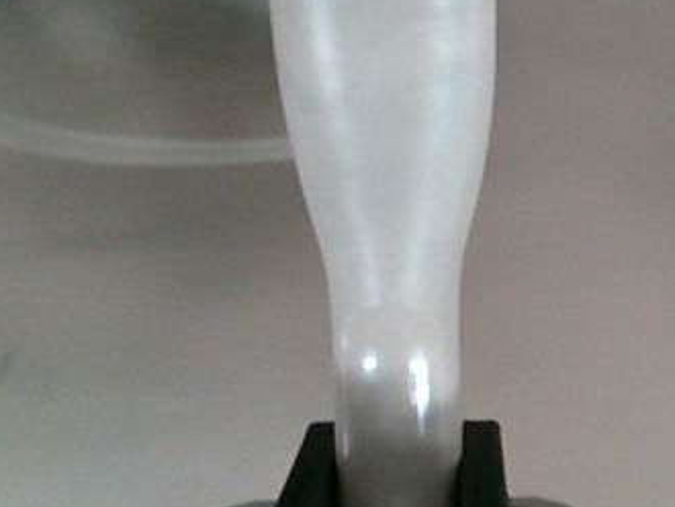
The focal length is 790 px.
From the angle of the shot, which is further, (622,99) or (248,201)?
(248,201)

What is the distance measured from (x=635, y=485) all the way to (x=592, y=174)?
0.166 meters

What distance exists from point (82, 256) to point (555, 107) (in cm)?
21.4

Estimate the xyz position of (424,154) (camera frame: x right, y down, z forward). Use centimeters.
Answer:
(1.6, -1.8, 14.4)

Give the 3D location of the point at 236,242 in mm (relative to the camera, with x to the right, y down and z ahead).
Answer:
(-41, -5, 341)

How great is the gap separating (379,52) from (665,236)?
0.199 meters

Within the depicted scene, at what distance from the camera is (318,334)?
1.175 feet

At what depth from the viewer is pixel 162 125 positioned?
0.319 meters

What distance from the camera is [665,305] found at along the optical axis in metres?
0.313

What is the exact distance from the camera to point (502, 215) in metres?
0.306

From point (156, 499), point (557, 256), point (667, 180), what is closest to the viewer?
point (667, 180)

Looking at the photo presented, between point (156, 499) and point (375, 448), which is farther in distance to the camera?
point (156, 499)

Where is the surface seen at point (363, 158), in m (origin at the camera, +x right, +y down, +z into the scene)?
(0.005, -0.017, 0.145)

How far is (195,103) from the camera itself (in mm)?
309

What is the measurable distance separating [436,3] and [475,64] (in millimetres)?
14

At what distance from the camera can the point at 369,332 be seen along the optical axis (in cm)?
15.1

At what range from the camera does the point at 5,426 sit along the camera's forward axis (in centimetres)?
42.8

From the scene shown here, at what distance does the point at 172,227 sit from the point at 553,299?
6.36 inches

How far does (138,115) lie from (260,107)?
0.163 feet

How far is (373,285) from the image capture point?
15.0cm

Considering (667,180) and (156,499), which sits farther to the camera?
(156,499)

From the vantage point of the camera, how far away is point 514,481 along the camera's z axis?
1.248 feet

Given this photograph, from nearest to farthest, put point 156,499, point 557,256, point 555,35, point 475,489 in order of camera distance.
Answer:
point 475,489 < point 555,35 < point 557,256 < point 156,499
